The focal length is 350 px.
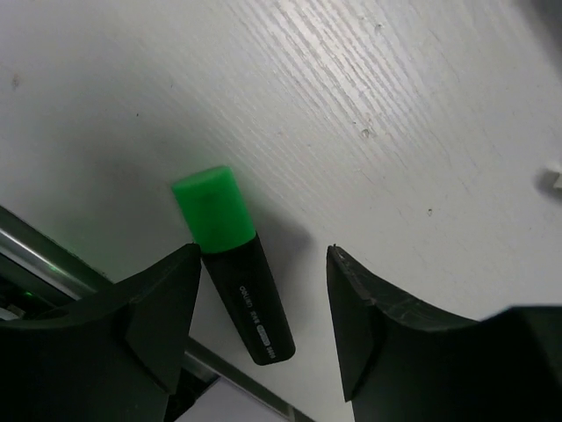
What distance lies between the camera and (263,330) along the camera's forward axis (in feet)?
0.544

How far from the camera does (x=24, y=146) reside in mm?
137

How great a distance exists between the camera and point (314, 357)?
0.195m

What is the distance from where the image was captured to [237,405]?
198mm

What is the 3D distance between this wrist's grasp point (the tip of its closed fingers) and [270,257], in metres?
0.020

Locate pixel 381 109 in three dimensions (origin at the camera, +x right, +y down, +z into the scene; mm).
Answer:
(47, -46, 150)

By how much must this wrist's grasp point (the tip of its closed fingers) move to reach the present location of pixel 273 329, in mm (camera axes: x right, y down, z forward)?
(5, 39, 17)

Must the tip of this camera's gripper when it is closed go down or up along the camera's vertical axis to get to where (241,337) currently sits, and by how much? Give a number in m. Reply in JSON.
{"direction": "down", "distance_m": 0.045}

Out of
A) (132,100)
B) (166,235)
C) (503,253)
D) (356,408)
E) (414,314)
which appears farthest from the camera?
(503,253)

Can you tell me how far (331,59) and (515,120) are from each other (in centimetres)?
9.4

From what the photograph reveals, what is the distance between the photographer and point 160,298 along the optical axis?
0.100 meters

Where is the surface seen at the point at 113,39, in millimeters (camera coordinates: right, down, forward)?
(-60, -65, 127)

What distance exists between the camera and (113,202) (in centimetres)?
14.9

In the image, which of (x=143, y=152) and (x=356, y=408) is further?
(x=143, y=152)

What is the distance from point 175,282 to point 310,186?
0.075 meters

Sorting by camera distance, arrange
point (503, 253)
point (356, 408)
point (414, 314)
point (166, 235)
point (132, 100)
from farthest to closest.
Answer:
point (503, 253) > point (166, 235) > point (132, 100) > point (356, 408) > point (414, 314)

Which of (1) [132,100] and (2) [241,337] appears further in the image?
(2) [241,337]

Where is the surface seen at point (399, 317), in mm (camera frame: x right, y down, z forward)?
(26, 21, 71)

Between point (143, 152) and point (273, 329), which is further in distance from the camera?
point (273, 329)

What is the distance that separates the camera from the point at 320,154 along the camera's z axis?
154mm

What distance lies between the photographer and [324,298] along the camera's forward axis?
0.596 feet

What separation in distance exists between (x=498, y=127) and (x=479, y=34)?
4.3 cm

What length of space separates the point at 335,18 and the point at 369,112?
4.0 cm

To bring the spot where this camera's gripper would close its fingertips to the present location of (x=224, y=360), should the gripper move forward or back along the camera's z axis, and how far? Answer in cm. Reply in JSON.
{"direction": "forward", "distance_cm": 3.9}

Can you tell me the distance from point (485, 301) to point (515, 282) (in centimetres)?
2.0

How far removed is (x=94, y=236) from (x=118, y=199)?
0.071 feet

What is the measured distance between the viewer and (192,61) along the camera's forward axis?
0.439 feet
